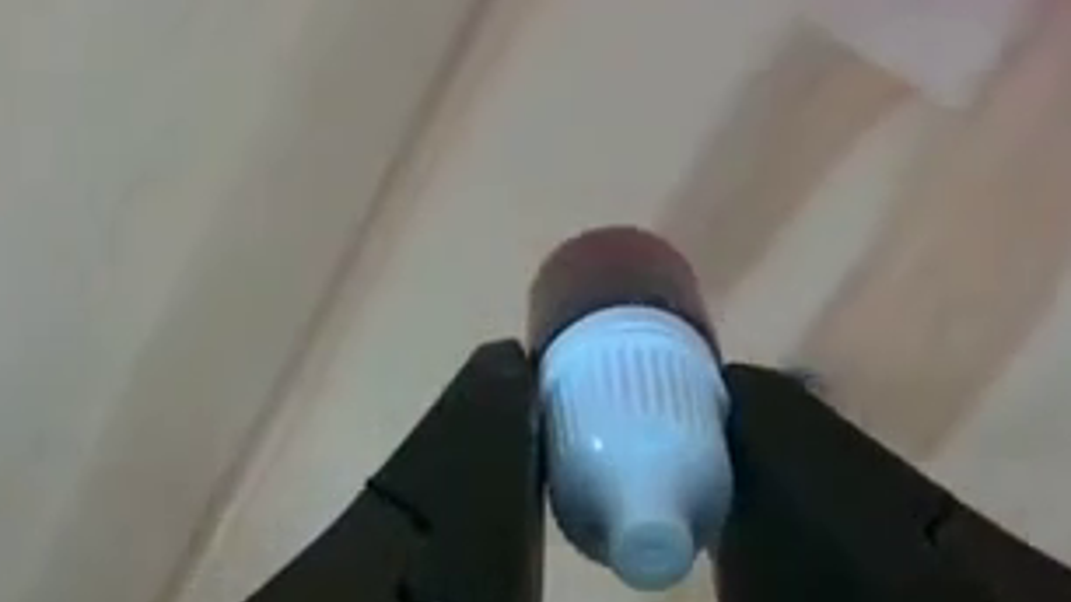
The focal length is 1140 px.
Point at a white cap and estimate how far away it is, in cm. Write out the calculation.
Location: (631, 365)
Opposite edges: (625, 305), (652, 591)
Size in pixels = √((652 − 625)² + (591 − 305)²) = 287 px
True size ≈ 2.4 cm
Distance = focal length × true size ÷ size in pixels = 1140 × 2.4 ÷ 287 = 9.5 cm
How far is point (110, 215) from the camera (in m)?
0.23
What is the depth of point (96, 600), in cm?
25.6
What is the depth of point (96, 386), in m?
0.24
